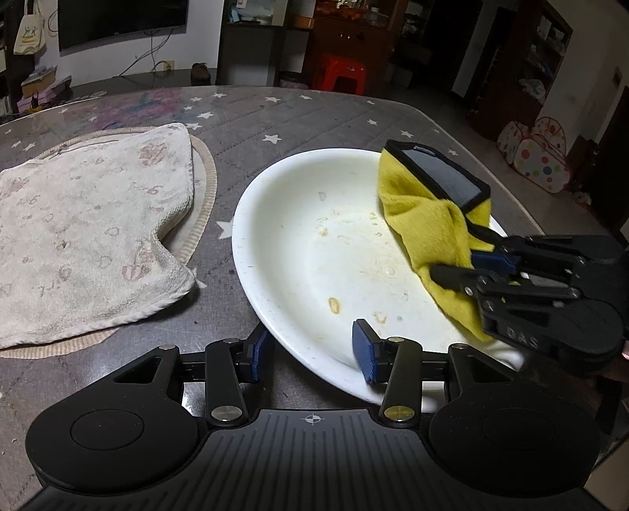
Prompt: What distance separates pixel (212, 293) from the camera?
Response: Roughly 17.7 centimetres.

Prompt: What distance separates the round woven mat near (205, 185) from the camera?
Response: Roughly 24.8 centimetres.

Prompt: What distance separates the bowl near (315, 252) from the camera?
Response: Roughly 20.7 centimetres.

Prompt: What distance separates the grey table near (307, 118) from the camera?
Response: Roughly 39.1 centimetres.

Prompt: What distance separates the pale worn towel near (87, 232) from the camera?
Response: Roughly 18.8 centimetres.

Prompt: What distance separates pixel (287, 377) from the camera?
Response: Roughly 15.1 centimetres.

